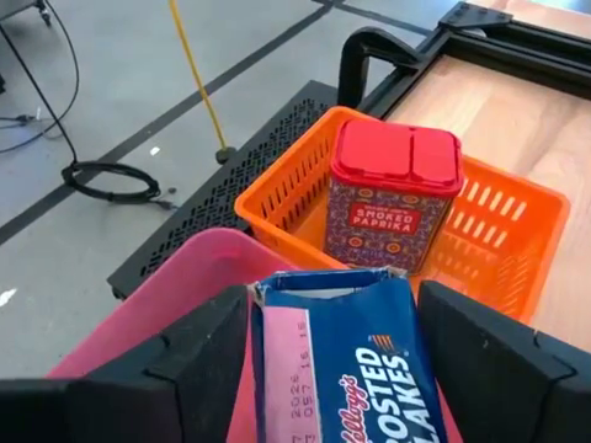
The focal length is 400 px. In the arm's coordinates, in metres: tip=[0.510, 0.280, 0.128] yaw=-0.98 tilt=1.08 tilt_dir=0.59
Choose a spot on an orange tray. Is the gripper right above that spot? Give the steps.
Orange tray: pixel (500, 202)
Spot straight below the gripper: (330, 294)
Offset right in the image ≈ 0.112 m
Offset up in the image ≈ 0.108 m
Image right, in the arm's axes = (cos(yaw), sin(yaw)) = (cos(-0.98), sin(-0.98)) = (0.557, -0.830)
Image up, in the arm's axes = (-sin(yaw), cos(yaw)) = (0.830, 0.557)
Move = offset right × image right + offset up × image up = 0.112 × (0.557, -0.830) + 0.108 × (0.830, 0.557) = (0.152, -0.033) m
New position = tip + move = (0.510, 0.280) + (0.152, -0.033) = (0.662, 0.247) m
Distance to move = √(0.152² + (-0.033)²) = 0.156 m
Lined up (within 0.02 m)? 0.156 ≥ 0.02, so no
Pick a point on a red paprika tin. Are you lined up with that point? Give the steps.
Red paprika tin: pixel (394, 196)
Spot straight below the gripper: (330, 294)
Offset right in the image ≈ 0.040 m
Offset up in the image ≈ 0.084 m
Image right, in the arm's axes = (cos(yaw), sin(yaw)) = (cos(-0.98), sin(-0.98)) = (0.557, -0.830)
Image up, in the arm's axes = (-sin(yaw), cos(yaw)) = (0.830, 0.557)
Move = offset right × image right + offset up × image up = 0.040 × (0.557, -0.830) + 0.084 × (0.830, 0.557) = (0.092, 0.014) m
New position = tip + move = (0.510, 0.280) + (0.092, 0.014) = (0.602, 0.294) m
Distance to move = √(0.092² + 0.014²) = 0.093 m
Lined up (within 0.02 m)? 0.093 ≥ 0.02, so no
